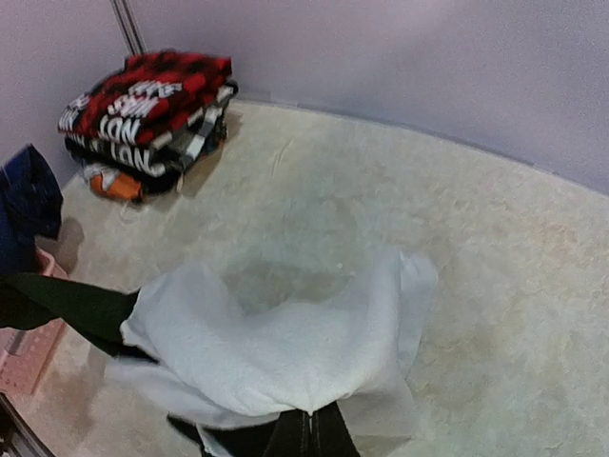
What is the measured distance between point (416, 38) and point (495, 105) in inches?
6.74

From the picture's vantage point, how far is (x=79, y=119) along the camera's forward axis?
42.7 centimetres

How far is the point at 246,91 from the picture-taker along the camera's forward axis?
652mm

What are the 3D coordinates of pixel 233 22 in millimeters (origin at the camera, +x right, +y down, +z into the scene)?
(-138, -390, 524)

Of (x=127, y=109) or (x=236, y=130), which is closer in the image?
(x=127, y=109)

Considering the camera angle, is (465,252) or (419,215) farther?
(419,215)

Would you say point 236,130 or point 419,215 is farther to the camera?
point 236,130

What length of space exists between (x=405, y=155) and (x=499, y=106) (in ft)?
0.616

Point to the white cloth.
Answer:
(284, 343)

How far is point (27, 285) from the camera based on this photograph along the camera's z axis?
0.191 meters

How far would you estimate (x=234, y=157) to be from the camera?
53.6 cm

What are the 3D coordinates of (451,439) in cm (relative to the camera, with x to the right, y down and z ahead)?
(15.2, 22.2, 26.6)

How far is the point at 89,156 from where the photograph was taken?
478 millimetres

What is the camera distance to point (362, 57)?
494 mm

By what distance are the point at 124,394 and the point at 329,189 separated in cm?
39.7

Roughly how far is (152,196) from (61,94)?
1.152 feet

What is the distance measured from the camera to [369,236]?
0.423 meters

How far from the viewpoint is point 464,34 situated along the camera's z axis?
0.387m
